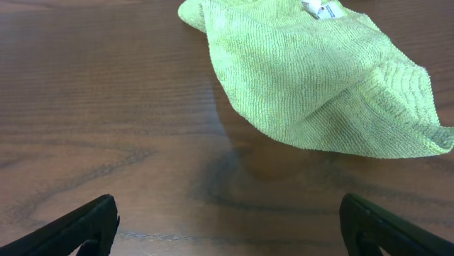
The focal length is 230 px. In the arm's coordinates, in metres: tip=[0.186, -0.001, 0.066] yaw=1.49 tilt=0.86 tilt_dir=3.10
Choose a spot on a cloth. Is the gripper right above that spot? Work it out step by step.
Cloth: pixel (323, 85)
Going straight down, the gripper lands at: (230, 221)
Offset right in the picture ≈ 0.066 m
Offset up in the picture ≈ 0.086 m
Picture right, in the arm's axes = (cos(yaw), sin(yaw)) = (cos(1.49), sin(1.49)) = (0.081, 0.997)
Picture up, in the arm's axes = (-sin(yaw), cos(yaw)) = (-0.997, 0.081)
Move = offset right × picture right + offset up × picture up = 0.066 × (0.081, 0.997) + 0.086 × (-0.997, 0.081) = (-0.080, 0.073) m
New position = tip + move = (0.186, -0.001) + (-0.080, 0.073) = (0.106, 0.072) m
Length of the move = √((-0.080)² + 0.073²) = 0.108 m
Lined up (within 0.02 m)? 0.108 ≥ 0.02, so no
